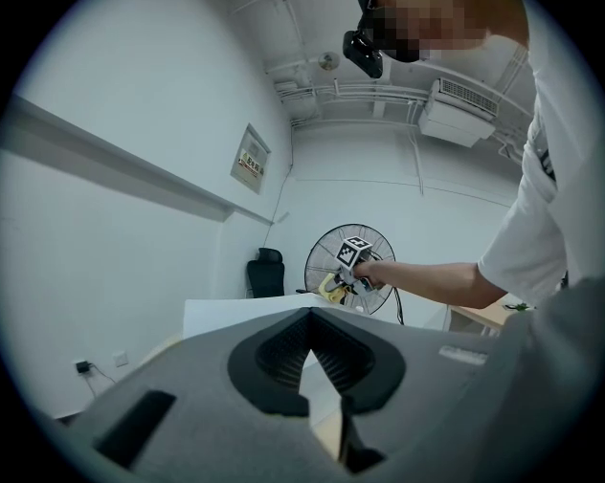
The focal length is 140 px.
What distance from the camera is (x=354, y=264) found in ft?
1.243

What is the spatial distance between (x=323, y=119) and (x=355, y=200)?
135.0cm

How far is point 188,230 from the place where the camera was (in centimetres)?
89.2

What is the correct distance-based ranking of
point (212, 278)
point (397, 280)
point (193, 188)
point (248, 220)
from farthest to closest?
point (248, 220) → point (212, 278) → point (193, 188) → point (397, 280)

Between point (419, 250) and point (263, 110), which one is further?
point (419, 250)

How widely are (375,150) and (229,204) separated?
6.177 ft

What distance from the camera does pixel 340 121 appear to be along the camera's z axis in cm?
170.1

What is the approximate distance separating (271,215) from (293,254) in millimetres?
541

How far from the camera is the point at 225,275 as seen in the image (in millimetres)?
1183

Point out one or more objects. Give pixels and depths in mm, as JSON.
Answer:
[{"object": "microwave", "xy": [236, 307], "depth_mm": 339}]

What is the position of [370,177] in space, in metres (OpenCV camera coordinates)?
(0.846, -0.798, 1.607)

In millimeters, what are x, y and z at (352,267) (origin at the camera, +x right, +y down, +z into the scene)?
(135, 70, 373)

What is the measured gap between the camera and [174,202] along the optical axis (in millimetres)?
767

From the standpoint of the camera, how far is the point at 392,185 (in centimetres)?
153.3

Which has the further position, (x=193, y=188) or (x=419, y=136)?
(x=419, y=136)

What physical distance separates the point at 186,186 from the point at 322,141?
1819 mm

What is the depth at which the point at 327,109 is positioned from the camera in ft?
5.566

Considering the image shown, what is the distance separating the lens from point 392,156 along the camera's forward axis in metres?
1.548
